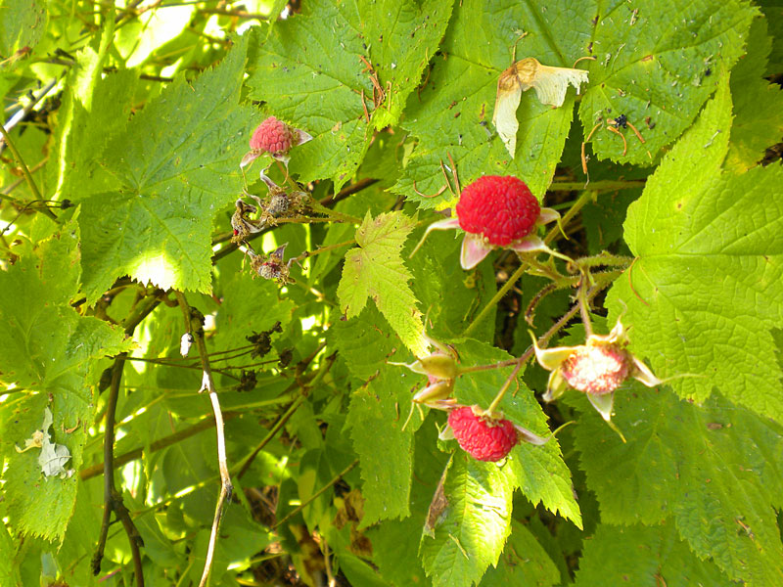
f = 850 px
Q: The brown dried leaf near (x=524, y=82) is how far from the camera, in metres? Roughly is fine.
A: The brown dried leaf near (x=524, y=82) sits about 0.19 metres away.
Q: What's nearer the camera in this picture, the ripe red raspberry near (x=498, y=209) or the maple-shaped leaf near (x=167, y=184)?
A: The ripe red raspberry is closer.
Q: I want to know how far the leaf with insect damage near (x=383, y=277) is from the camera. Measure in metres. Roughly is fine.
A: Around 0.18 metres.
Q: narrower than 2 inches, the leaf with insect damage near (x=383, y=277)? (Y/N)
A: Y
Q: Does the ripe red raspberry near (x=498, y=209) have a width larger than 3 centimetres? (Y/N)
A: N
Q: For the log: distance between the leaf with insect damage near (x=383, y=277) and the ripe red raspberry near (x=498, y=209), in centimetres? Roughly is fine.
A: 4 centimetres
